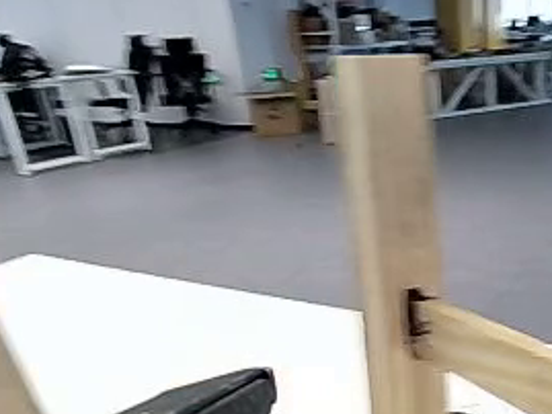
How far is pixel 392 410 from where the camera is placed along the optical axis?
0.24 metres

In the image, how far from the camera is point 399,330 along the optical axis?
23.1 centimetres

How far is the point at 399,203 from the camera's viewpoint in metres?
0.22

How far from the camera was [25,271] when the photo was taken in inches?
34.71

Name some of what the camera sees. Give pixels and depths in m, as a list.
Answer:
- crossbar (514, 378): 0.183 m

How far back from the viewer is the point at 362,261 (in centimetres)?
22.7

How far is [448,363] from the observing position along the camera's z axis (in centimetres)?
21.5

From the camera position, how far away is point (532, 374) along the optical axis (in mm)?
174

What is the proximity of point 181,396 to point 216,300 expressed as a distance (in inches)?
24.12

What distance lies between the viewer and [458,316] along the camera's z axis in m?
0.21

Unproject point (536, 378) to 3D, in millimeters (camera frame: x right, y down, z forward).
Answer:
(78, 50, 173)

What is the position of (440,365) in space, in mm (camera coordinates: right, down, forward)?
(59, 57, 221)

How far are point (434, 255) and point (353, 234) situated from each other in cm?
3.1
